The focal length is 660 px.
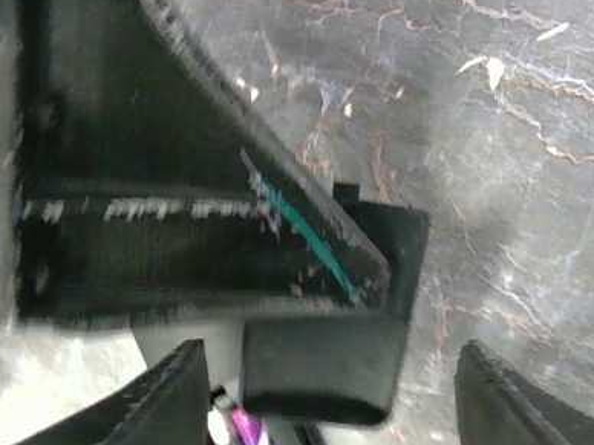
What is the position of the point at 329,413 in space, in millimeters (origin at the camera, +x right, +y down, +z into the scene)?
(8, 48, 162)

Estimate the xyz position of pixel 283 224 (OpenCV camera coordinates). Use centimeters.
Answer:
(-0.2, 0.0, 13.9)

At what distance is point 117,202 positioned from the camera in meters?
0.123

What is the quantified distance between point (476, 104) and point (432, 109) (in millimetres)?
12

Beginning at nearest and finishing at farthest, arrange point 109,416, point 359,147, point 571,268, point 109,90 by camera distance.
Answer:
1. point 109,416
2. point 109,90
3. point 571,268
4. point 359,147

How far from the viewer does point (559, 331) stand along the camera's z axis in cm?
16.9

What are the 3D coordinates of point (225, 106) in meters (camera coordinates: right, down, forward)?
(-0.013, -0.021, 0.126)

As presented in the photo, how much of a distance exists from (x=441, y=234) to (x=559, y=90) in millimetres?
48

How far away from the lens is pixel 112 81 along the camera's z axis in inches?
4.75

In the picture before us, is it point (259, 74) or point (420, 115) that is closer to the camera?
point (420, 115)

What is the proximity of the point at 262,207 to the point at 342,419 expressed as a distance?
0.061 metres

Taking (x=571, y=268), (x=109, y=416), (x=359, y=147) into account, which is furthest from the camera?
(x=359, y=147)

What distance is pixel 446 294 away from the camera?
181mm

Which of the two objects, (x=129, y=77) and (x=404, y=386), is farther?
(x=404, y=386)

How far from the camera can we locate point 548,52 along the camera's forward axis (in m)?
0.173

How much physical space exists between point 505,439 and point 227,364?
10.7cm

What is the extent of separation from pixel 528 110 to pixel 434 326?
0.064m

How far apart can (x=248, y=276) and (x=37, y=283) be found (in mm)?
41

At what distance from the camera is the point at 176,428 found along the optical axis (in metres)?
0.113

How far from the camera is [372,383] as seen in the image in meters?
0.160

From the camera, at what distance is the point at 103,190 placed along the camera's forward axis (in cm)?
12.4

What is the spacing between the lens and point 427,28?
18.7 centimetres
